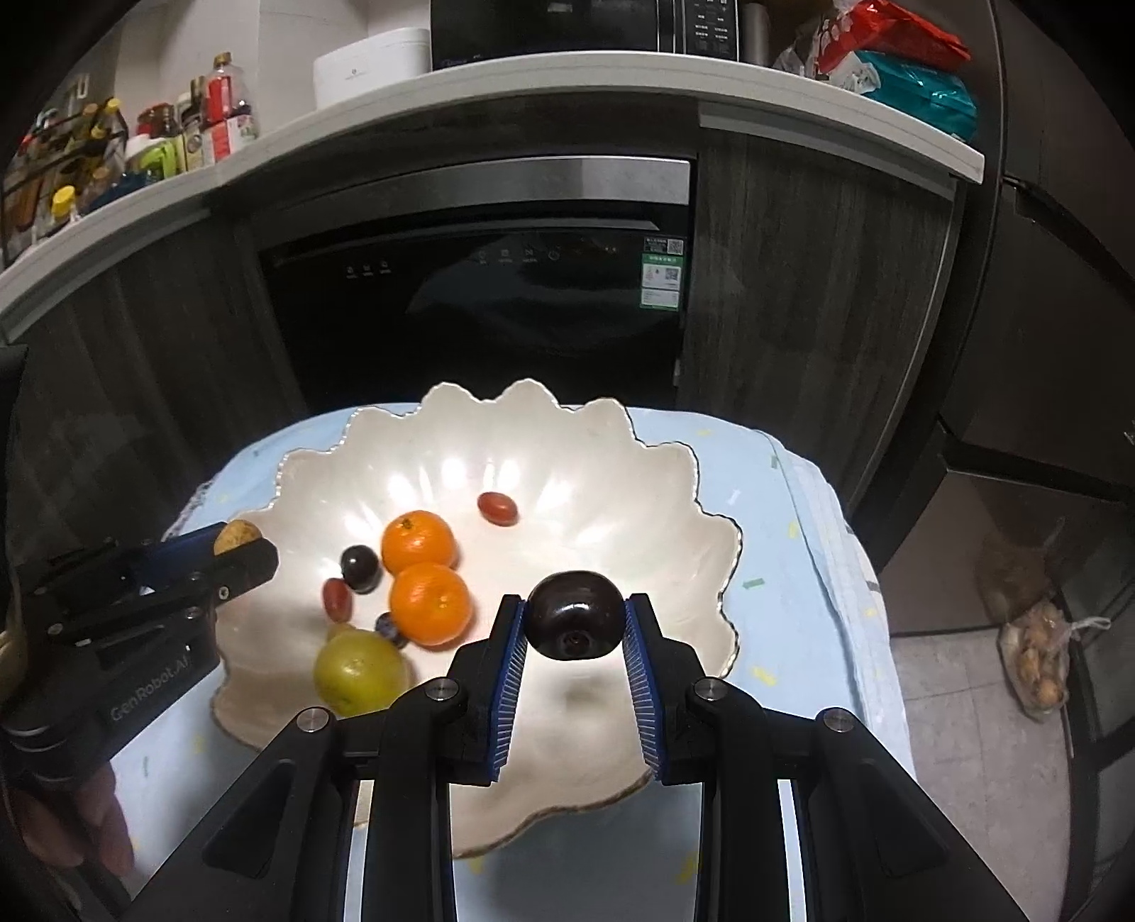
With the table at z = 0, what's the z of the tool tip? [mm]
about 102 millimeters
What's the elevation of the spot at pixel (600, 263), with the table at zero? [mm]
about 82 millimeters
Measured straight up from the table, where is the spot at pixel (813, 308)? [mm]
about 58 millimeters
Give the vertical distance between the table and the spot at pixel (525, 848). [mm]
about 0 millimeters
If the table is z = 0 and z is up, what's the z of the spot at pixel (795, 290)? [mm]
about 76 millimeters
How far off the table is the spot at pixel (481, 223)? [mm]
about 133 millimeters
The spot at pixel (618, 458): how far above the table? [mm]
about 40 millimeters
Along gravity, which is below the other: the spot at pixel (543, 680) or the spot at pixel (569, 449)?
the spot at pixel (543, 680)
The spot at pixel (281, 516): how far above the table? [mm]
about 46 millimeters
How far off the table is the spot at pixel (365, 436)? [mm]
about 48 millimeters
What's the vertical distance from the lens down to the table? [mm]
about 220 millimeters
